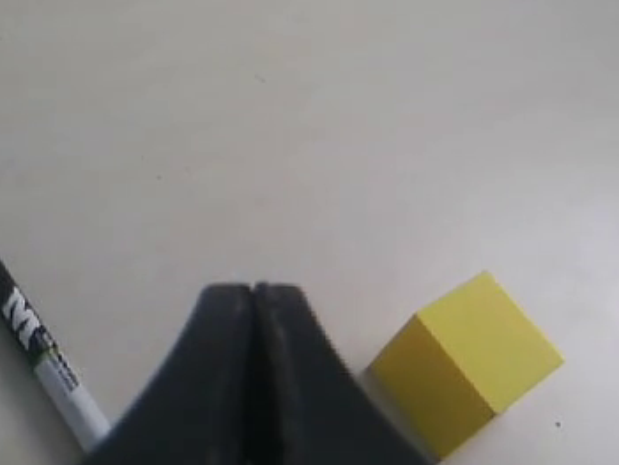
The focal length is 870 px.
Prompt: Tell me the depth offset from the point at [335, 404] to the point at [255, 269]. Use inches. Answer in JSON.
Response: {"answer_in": 16.3}

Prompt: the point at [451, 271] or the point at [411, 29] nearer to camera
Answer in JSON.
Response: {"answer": "point at [451, 271]"}

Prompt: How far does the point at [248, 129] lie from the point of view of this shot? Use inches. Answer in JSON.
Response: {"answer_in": 22.2}

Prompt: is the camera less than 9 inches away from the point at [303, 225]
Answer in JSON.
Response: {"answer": false}

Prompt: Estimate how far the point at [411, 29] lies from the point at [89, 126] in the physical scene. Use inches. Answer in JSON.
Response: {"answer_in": 11.5}

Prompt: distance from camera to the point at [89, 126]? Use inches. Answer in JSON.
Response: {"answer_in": 20.5}

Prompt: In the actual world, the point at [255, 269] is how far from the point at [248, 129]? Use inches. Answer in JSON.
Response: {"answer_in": 4.2}

